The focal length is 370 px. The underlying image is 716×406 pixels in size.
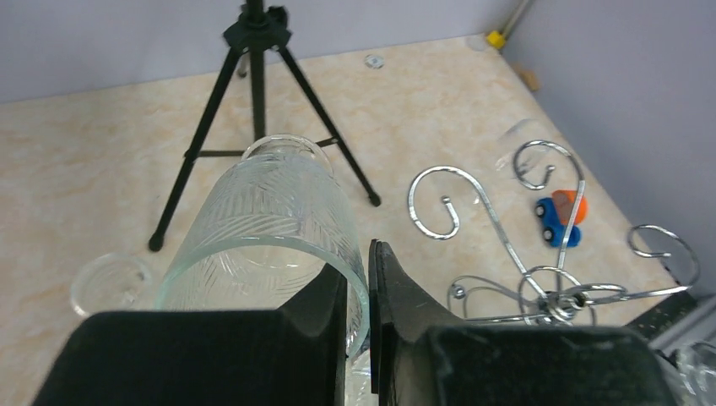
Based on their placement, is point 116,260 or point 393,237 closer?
point 116,260

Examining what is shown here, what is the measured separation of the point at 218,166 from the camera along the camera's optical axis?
58.9 cm

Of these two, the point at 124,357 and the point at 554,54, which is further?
the point at 554,54

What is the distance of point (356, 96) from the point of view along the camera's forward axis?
2.388ft

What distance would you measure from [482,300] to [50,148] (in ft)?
2.31

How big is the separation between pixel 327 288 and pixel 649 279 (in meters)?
0.81

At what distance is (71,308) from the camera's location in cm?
45.3

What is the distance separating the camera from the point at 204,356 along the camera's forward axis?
0.03 metres

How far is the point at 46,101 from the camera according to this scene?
1.886 ft

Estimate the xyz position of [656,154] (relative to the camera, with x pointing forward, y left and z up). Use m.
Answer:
(0.722, -0.586, 0.097)

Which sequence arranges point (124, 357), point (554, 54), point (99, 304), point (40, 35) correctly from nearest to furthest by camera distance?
point (124, 357)
point (99, 304)
point (40, 35)
point (554, 54)

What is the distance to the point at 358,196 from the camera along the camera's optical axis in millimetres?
620

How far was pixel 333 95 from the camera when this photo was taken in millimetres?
715

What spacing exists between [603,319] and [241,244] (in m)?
0.10

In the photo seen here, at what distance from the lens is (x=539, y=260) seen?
642mm

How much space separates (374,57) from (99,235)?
607 millimetres

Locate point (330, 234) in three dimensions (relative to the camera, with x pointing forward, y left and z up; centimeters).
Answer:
(12.4, 1.1, -1.1)

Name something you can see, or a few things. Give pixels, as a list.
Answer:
- wine glass (262, 219)
